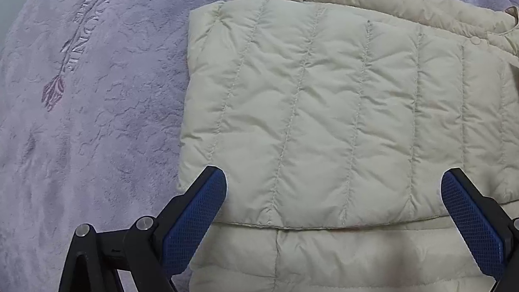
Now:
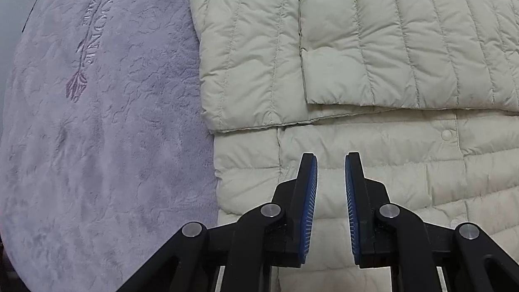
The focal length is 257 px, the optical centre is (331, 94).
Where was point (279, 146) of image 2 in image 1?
[278, 253]
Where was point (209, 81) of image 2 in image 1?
[189, 146]
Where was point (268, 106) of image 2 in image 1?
[267, 200]
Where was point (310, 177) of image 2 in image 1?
on the gripper
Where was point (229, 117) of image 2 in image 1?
hidden
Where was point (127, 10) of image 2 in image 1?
[120, 17]
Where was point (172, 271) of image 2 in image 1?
on the gripper
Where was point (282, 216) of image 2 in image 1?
on the gripper
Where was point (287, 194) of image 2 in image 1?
on the gripper
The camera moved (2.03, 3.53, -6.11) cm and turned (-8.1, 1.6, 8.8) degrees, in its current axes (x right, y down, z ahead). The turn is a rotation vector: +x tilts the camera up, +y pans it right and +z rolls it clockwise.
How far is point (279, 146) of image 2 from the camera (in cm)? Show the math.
In image 1: (278, 253)
Lens distortion: too large to triangulate
Depth ≈ 19.4 cm
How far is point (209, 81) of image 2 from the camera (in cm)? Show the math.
In image 1: (189, 146)
Lens distortion: too large to triangulate
Depth ≈ 19.5 cm
